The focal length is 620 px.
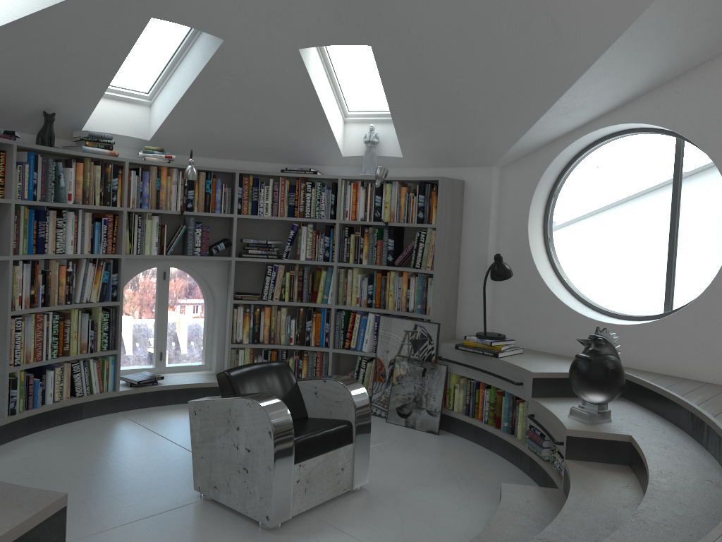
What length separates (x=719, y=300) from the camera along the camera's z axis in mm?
4125

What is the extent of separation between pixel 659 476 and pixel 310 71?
3668mm

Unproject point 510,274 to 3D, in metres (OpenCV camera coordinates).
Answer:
(1.16, 0.17, 4.86)

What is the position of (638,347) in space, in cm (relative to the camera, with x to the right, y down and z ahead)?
(199, 68, 448)

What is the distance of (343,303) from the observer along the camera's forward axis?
5627 mm

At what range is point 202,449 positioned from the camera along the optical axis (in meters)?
3.56

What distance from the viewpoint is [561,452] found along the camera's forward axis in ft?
11.9

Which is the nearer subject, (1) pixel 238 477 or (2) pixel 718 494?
(2) pixel 718 494

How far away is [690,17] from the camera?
3543 millimetres

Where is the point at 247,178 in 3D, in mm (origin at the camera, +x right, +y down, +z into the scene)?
(-1002, -655, 5532)

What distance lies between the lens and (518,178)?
5152 mm

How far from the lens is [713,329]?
4143 mm

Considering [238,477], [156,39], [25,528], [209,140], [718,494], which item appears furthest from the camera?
[156,39]

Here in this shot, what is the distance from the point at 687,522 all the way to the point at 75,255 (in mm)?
4232

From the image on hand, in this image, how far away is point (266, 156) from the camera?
580cm

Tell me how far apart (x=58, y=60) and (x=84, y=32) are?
30 cm

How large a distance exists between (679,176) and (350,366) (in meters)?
18.3

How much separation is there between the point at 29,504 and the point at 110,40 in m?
3.22

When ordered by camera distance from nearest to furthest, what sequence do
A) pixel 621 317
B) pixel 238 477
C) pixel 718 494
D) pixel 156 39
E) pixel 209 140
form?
pixel 718 494 → pixel 238 477 → pixel 621 317 → pixel 209 140 → pixel 156 39

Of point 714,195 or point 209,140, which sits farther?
point 714,195

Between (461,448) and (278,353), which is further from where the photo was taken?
(278,353)

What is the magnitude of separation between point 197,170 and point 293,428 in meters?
2.93

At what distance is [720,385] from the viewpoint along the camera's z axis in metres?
4.09
